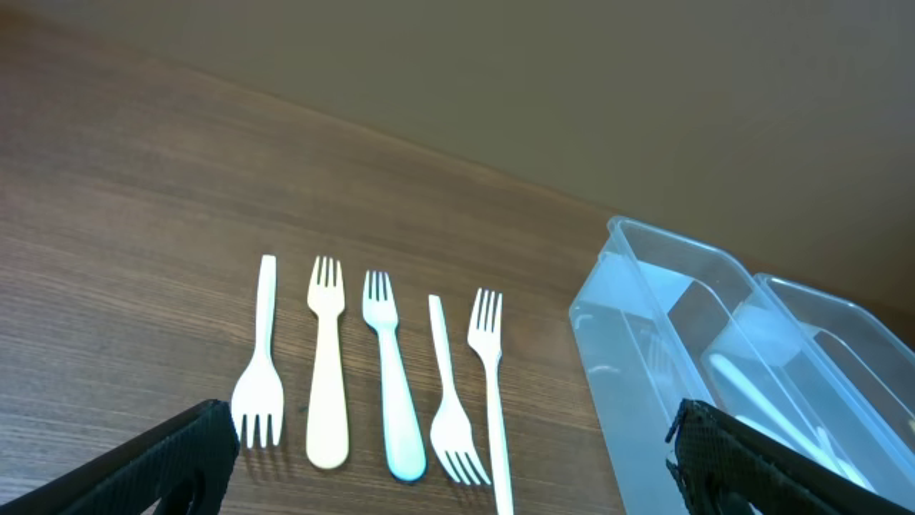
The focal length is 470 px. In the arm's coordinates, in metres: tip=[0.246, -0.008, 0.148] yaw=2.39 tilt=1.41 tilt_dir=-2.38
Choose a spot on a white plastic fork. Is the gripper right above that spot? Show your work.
White plastic fork: pixel (259, 386)
Where the gripper would land: below the image
Offset right in the image: about -0.061 m
Offset up in the image: about 0.110 m
Image right, in the arm's axes = (cos(yaw), sin(yaw)) = (cos(2.39), sin(2.39)) = (-0.731, 0.683)
Image up, in the arm's axes = (-sin(yaw), cos(yaw)) = (-0.683, -0.731)
Move = offset right * image right + offset up * image up = -0.061 * (-0.731, 0.683) + 0.110 * (-0.683, -0.731) = (-0.031, -0.122) m
Target = tip + move = (0.246, -0.008) + (-0.031, -0.122) = (0.215, -0.130) m
Distance to move = sqrt((-0.031)^2 + (-0.122)^2) = 0.126 m
Lined up (within 0.02 m)? 0.126 >= 0.02, so no
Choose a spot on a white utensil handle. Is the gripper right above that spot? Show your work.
White utensil handle: pixel (405, 451)
Where the gripper would land: below the image
Offset right in the image: about 0.026 m
Offset up in the image: about 0.090 m
Image right, in the arm's axes = (cos(yaw), sin(yaw)) = (cos(2.39), sin(2.39)) = (-0.731, 0.683)
Image up, in the arm's axes = (-sin(yaw), cos(yaw)) = (-0.683, -0.731)
Move = offset right * image right + offset up * image up = 0.026 * (-0.731, 0.683) + 0.090 * (-0.683, -0.731) = (-0.080, -0.048) m
Target = tip + move = (0.246, -0.008) + (-0.080, -0.048) = (0.166, -0.056) m
Distance to move = sqrt((-0.080)^2 + (-0.048)^2) = 0.093 m
Lined up (within 0.02 m)? 0.093 >= 0.02, so no
